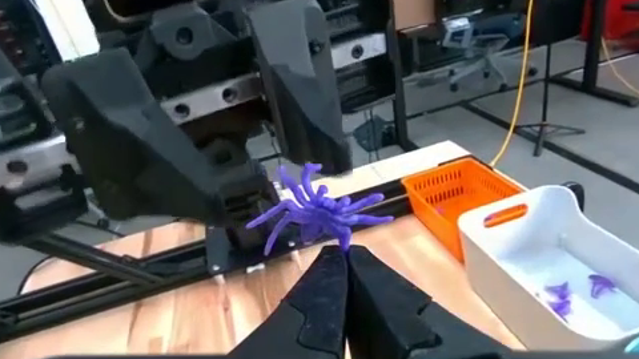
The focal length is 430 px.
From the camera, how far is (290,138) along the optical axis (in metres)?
0.153

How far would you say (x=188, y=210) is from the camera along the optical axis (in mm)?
123

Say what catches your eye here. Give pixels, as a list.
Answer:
- purple spider trinket [313, 208]

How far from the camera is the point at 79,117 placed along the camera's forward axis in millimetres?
139

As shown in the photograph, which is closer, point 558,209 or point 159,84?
point 159,84

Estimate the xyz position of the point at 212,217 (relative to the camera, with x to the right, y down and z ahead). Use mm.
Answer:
(-28, 10, 113)

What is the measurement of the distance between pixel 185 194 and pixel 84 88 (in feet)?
0.173

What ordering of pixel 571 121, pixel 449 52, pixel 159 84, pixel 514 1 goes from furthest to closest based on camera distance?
pixel 449 52, pixel 571 121, pixel 514 1, pixel 159 84

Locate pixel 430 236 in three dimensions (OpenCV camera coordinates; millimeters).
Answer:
(150, 76, 583)

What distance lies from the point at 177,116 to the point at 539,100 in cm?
326.1

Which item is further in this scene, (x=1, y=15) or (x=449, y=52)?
(x=449, y=52)

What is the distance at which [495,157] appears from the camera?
242.7 centimetres

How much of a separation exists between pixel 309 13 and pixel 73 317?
1.863 ft

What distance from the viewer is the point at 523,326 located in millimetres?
394

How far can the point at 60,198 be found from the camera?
0.550ft

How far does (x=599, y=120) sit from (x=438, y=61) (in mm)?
1427

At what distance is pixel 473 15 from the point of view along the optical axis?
2164mm

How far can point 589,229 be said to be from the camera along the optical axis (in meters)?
0.463
